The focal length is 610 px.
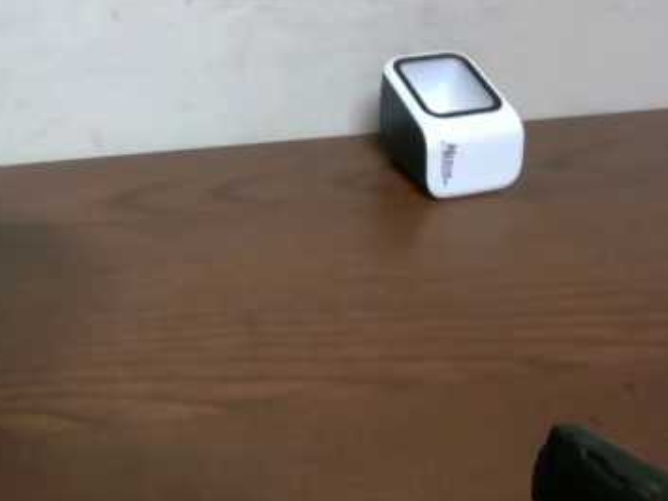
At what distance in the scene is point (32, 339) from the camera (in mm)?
346

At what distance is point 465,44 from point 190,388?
1.467 ft

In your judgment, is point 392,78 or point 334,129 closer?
point 392,78

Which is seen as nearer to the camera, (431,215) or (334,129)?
(431,215)

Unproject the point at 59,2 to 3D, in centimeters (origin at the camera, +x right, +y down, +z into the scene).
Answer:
(-23.7, -21.5, 49.4)

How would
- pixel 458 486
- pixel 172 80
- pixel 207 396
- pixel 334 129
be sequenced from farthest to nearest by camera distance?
1. pixel 334 129
2. pixel 172 80
3. pixel 207 396
4. pixel 458 486

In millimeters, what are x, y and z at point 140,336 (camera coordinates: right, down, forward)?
(-117, 52, 357)

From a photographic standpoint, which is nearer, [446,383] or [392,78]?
[446,383]

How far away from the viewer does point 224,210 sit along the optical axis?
1.607 feet

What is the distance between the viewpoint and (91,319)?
1.198 feet

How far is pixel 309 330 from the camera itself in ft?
1.22

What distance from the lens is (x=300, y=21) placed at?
55.9 centimetres

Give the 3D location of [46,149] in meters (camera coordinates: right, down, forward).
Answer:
(-0.279, -0.098, 0.556)

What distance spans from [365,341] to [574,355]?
0.12 m

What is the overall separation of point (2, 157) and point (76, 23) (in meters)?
0.15

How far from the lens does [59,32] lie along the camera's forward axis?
506 millimetres

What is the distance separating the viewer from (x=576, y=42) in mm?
644

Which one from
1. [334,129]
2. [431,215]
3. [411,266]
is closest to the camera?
[411,266]

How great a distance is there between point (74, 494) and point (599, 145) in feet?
1.82

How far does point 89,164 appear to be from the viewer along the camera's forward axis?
1.819 ft

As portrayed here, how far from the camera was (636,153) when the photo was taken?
0.61 metres

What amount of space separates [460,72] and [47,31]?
36.1 centimetres

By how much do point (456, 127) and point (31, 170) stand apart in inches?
15.09
